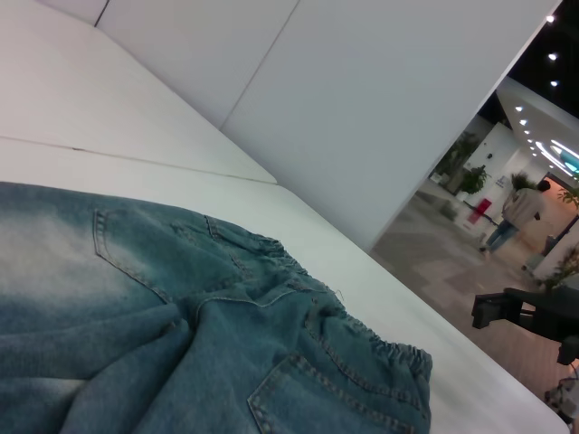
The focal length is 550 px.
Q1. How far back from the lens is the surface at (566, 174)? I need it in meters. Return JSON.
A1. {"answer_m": 5.101}

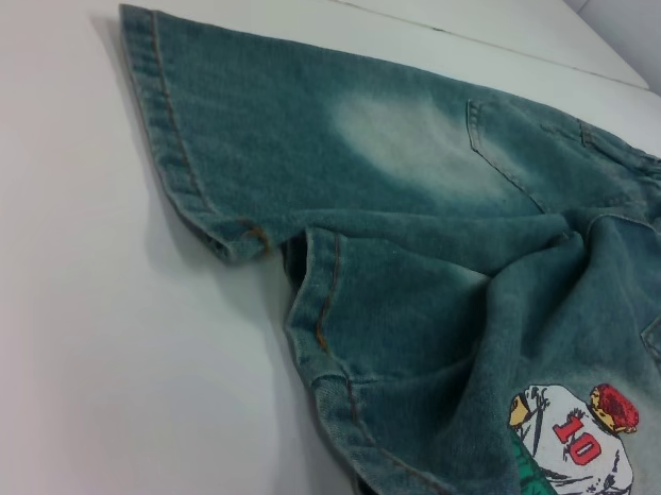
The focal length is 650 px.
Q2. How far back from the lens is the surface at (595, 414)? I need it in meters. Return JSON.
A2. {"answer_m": 0.314}

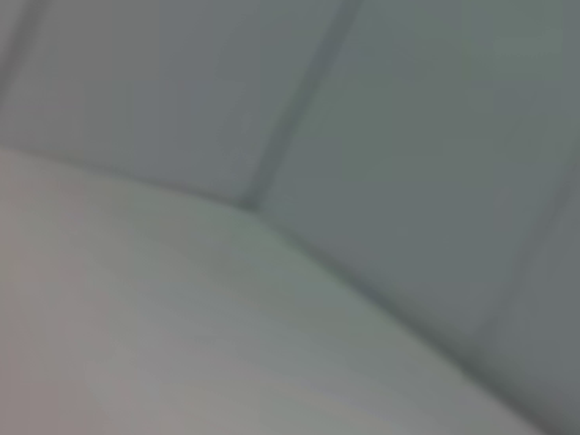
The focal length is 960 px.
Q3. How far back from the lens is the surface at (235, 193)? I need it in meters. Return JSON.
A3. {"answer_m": 1.258}

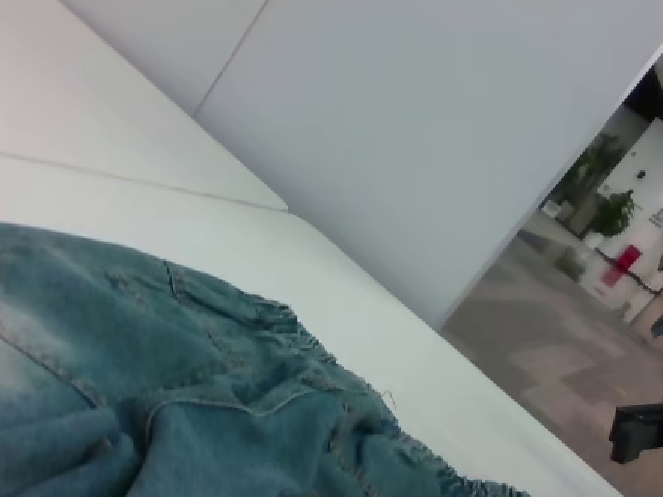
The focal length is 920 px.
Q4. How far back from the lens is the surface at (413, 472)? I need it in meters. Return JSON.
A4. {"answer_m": 0.517}

